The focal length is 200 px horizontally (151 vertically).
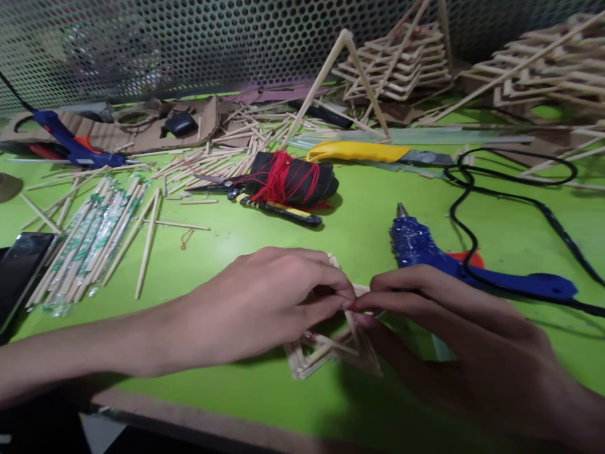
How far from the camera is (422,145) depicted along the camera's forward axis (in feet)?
0.980

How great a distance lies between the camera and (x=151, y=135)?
295 mm

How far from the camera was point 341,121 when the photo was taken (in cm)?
31.3

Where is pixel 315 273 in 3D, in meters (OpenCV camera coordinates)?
(0.006, 0.034, 0.115)

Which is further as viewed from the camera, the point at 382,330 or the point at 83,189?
the point at 83,189

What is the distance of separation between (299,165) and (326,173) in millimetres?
31

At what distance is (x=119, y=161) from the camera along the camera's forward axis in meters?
0.256

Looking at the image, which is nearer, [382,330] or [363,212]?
[382,330]

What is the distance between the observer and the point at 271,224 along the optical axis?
25.2cm

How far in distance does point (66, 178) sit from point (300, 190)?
0.419 meters

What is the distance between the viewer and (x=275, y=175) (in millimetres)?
194

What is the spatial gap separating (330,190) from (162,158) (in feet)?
0.945

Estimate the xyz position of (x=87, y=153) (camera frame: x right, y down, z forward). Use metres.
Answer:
(-0.344, -0.161, 0.237)

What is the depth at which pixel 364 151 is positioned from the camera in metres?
0.278

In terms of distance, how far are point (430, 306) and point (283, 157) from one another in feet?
0.609

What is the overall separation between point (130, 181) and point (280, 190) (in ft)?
0.844

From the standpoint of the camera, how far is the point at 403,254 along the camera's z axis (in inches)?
8.92

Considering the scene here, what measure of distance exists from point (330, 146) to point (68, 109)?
499 millimetres

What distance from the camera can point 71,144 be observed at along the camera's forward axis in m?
0.223

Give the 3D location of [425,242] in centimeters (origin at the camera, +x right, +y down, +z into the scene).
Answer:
(11.0, 1.9, 22.6)
